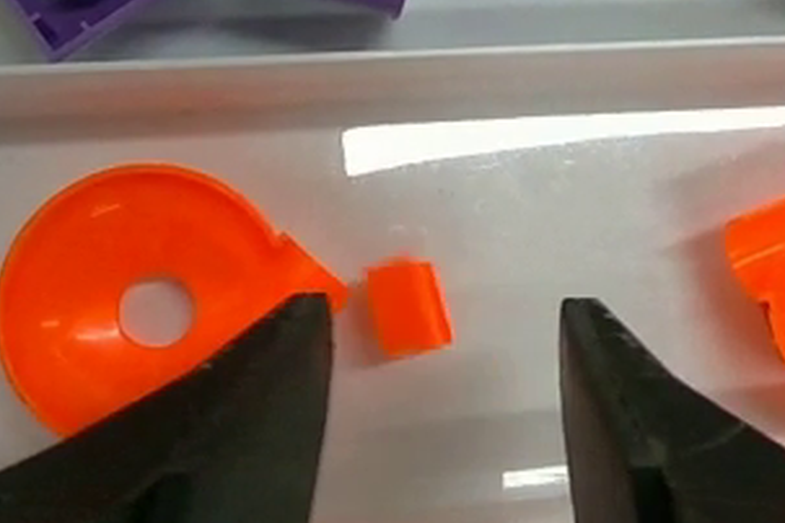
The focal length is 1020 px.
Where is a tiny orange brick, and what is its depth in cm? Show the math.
Pixel: (408, 306)
Opposite edges: (393, 261), (418, 353)
Span in pixels = √((418 − 393)² + (353 − 261)²) = 95 px
Actual span ≈ 1.7 cm
Distance = focal length × actual span ÷ span in pixels = 1020 × 1.7 ÷ 95 = 18.3 cm
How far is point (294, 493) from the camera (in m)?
0.131
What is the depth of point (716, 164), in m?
0.203
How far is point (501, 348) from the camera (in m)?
0.192
